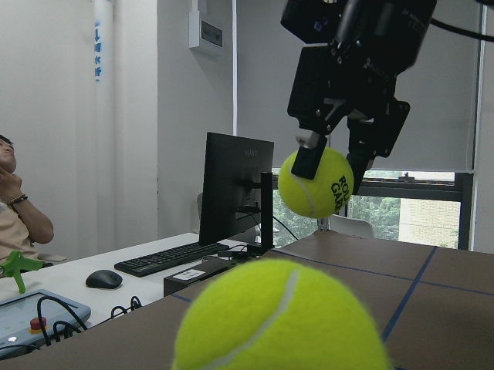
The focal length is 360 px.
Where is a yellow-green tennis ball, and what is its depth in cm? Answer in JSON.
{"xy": [273, 314], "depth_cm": 10.4}
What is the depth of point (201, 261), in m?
1.304
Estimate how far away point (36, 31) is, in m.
2.297
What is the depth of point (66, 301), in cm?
87.1
